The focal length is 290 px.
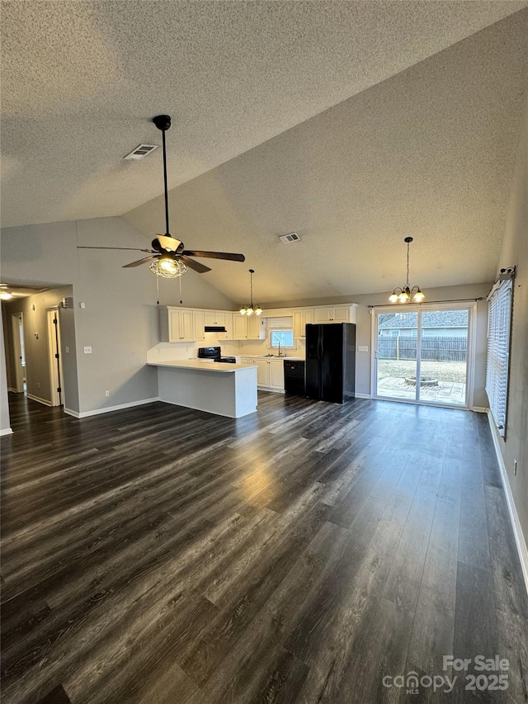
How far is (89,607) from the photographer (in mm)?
1664

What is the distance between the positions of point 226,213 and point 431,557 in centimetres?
512

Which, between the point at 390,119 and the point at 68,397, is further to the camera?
the point at 68,397

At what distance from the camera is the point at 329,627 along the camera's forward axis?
1526 millimetres

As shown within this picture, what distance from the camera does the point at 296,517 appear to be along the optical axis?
246 cm

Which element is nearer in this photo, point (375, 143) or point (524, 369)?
point (524, 369)

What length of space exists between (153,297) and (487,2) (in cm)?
630

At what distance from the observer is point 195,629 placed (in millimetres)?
1531

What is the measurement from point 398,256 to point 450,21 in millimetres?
3788

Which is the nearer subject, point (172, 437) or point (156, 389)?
point (172, 437)

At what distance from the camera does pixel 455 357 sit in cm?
594

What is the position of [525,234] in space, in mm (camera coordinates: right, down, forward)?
(2125, -951, 2328)

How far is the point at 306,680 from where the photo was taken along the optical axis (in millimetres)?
1289

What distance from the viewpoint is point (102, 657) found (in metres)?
1.39

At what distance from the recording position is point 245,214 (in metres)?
4.82

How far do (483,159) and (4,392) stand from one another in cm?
726

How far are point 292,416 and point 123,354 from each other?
3761mm

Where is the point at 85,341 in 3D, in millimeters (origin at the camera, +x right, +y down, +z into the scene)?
(-3419, -205, 5492)

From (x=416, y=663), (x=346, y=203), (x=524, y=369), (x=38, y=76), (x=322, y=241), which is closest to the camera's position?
(x=416, y=663)

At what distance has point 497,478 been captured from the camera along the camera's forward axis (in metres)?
3.04

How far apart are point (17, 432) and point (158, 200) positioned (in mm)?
4523

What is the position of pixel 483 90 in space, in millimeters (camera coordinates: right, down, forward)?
(1838, -2186, 2398)

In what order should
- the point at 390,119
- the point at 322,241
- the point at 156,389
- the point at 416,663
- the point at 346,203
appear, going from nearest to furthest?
the point at 416,663 → the point at 390,119 → the point at 346,203 → the point at 322,241 → the point at 156,389
